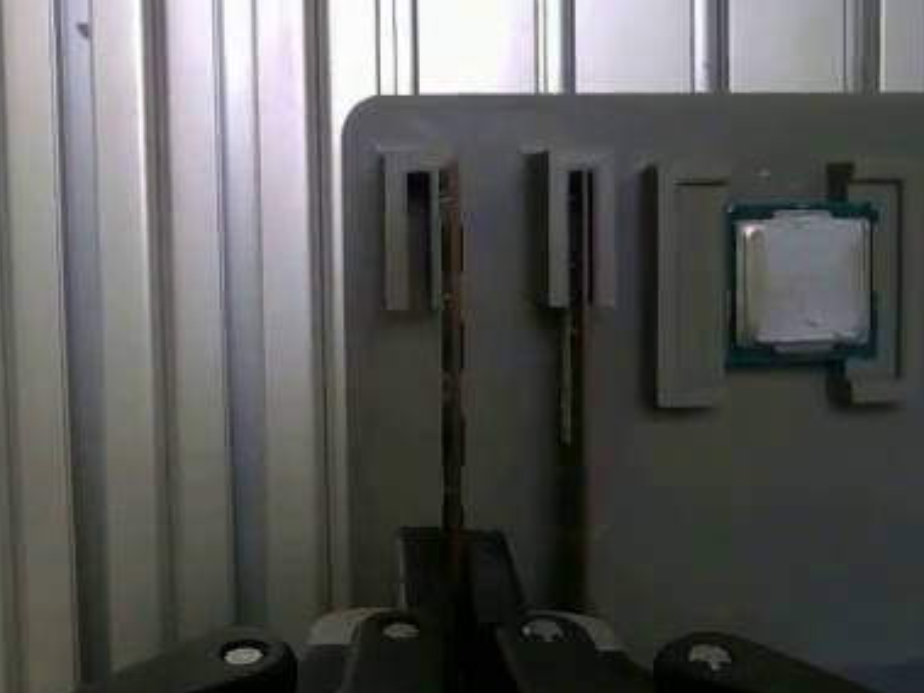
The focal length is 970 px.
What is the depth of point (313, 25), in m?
0.235
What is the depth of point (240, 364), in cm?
23.9
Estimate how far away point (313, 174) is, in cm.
23.6
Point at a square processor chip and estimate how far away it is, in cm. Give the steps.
Pixel: (800, 262)
Edge pixels: (801, 206), (804, 362)
Size in pixels = sqrt((804 - 801)**2 + (362 - 206)**2) = 156 px
True size ~ 3.7 cm
Distance = focal length * true size / size in pixels = 970 * 3.7 / 156 = 23.0 cm
